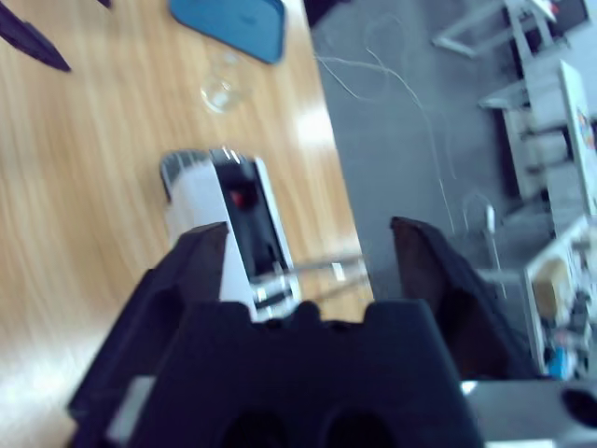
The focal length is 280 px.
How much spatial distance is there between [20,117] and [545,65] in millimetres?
4723

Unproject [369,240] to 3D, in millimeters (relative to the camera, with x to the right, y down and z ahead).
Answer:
(428, 17, 1861)

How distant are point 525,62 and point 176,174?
459.3 cm

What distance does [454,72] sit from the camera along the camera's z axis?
2734 mm

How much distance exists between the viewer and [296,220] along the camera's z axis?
1.989ft

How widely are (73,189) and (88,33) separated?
0.813 feet

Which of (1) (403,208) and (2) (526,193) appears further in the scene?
(2) (526,193)

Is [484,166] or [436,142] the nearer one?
[436,142]

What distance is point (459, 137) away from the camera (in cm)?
267.6

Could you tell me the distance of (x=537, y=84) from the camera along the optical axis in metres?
3.327

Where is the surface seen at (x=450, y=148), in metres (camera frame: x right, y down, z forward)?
(1.327, -0.820, 2.551)

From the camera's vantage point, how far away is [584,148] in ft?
8.651

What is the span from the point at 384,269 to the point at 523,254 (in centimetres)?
234.5

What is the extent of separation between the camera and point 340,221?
2.213 feet

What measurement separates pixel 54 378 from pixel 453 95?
332.2 centimetres

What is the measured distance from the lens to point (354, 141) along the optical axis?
6.167 feet

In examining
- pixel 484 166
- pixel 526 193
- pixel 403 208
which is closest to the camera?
pixel 403 208

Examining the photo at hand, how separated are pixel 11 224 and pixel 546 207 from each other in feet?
15.101

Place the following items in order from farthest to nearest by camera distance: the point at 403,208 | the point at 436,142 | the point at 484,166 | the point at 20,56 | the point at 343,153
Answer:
the point at 484,166 → the point at 436,142 → the point at 403,208 → the point at 343,153 → the point at 20,56

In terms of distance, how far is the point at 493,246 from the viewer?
2816 mm

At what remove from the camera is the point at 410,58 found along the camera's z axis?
91.84 inches

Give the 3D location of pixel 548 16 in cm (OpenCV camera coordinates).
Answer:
(253.4, -231.3, 272.7)
